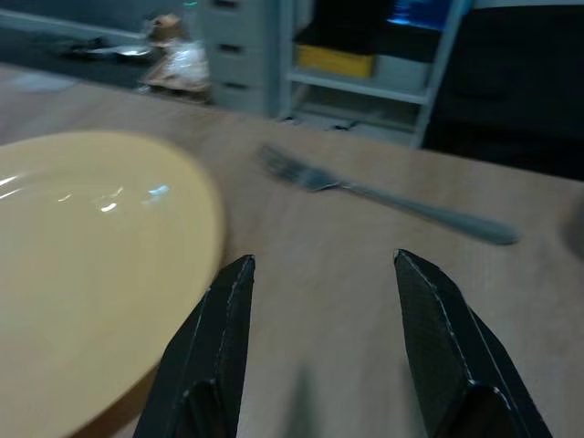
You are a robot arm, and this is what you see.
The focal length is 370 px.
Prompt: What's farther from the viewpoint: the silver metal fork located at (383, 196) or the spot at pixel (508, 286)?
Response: the silver metal fork located at (383, 196)

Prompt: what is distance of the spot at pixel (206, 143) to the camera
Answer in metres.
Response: ~0.289 m

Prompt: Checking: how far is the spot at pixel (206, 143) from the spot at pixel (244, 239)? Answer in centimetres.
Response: ~10.3 cm

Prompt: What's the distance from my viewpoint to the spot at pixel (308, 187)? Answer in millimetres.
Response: ~252 mm

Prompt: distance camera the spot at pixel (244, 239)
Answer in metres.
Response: ~0.225 m

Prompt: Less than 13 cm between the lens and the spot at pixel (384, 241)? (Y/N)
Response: N

